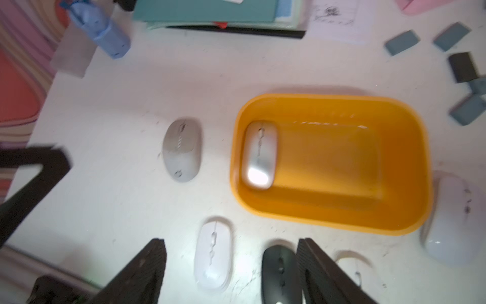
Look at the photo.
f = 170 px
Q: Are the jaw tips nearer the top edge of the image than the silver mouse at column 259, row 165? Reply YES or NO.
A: NO.
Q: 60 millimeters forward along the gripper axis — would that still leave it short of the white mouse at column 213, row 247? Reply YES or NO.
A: YES.
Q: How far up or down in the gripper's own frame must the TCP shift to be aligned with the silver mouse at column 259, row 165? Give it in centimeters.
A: Down by 5.6 centimeters.
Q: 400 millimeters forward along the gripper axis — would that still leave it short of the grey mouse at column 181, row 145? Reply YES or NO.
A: NO.
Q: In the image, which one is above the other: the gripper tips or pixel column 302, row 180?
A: Pixel column 302, row 180.
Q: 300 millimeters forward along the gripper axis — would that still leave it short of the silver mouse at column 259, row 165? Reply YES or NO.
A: NO.
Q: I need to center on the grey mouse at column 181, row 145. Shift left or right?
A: Left.
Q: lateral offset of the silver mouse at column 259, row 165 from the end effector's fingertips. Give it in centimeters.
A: Right by 3.5 centimeters.
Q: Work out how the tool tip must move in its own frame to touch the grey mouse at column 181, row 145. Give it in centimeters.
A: Left by 9.8 centimeters, down by 3.4 centimeters, forward by 20.5 centimeters.
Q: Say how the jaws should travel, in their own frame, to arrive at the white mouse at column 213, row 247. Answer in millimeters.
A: Left by 39 millimeters, down by 165 millimeters, forward by 120 millimeters.
